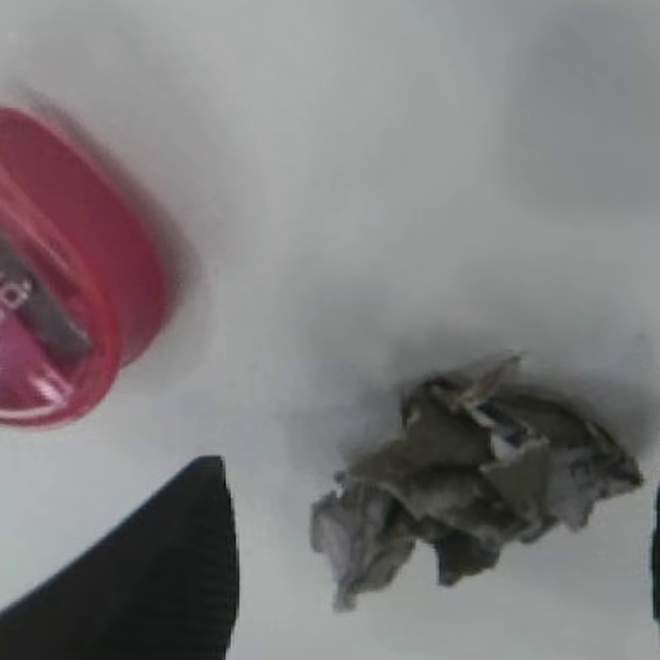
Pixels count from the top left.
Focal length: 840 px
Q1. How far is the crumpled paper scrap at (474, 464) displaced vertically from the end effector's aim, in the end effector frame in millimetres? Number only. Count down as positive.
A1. -2

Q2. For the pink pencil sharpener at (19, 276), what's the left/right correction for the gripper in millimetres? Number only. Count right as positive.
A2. -55

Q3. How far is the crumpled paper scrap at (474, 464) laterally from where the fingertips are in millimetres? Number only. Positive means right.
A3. 5

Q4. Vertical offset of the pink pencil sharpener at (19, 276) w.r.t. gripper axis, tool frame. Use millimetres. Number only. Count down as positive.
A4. -30

